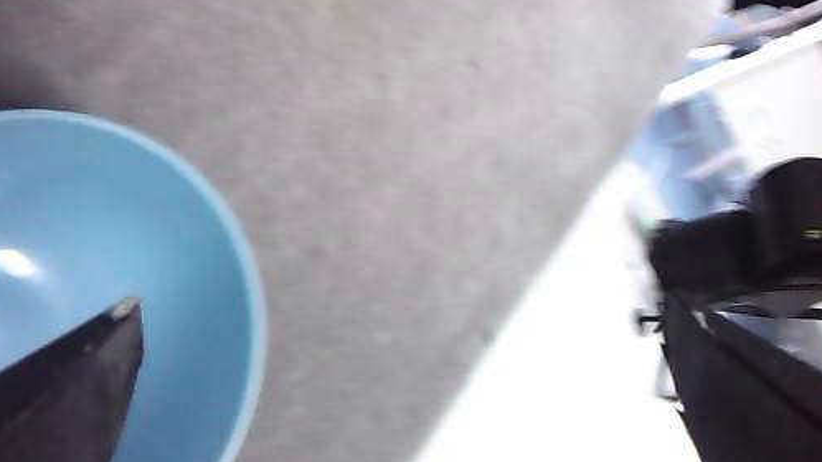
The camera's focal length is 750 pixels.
bowl position in the image ... (30, 289)
